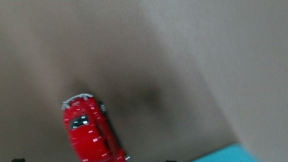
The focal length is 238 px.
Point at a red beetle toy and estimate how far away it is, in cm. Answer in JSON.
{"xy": [94, 140], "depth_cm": 24.4}
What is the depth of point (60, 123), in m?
0.289
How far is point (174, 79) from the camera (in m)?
0.258
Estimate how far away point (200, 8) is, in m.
0.240
